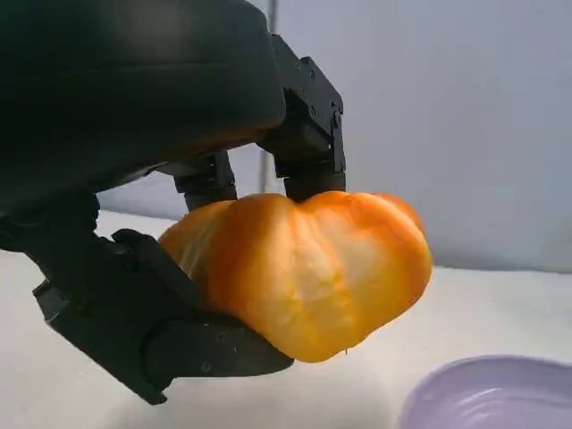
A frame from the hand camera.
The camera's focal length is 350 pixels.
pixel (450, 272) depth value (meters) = 0.444
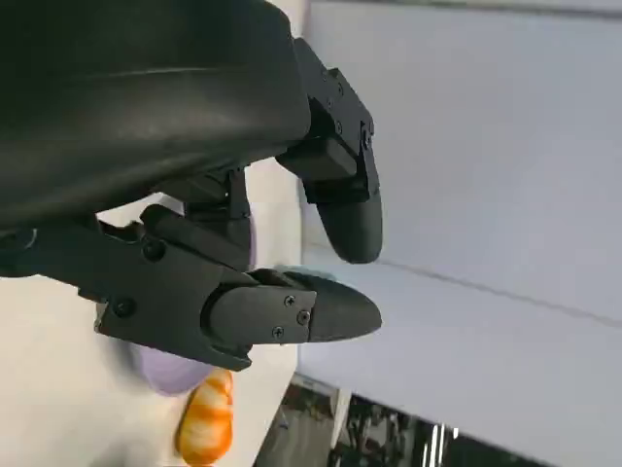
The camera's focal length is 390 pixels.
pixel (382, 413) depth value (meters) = 3.125
